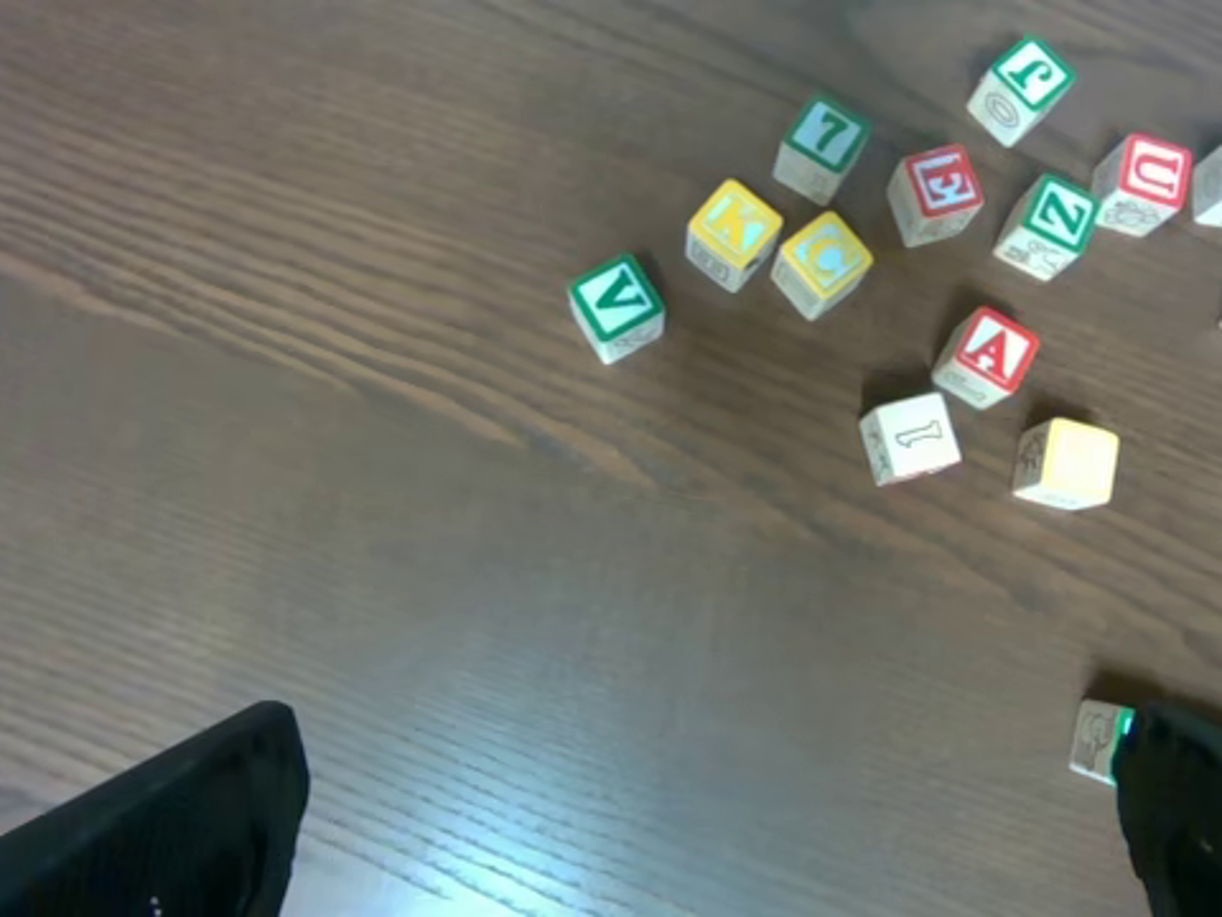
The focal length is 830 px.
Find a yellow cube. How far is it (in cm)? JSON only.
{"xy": [826, 258], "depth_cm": 34.9}
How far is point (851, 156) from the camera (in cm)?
35.8
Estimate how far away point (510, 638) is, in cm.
34.3
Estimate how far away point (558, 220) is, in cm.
37.6
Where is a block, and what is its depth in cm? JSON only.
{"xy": [1029, 80], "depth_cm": 37.0}
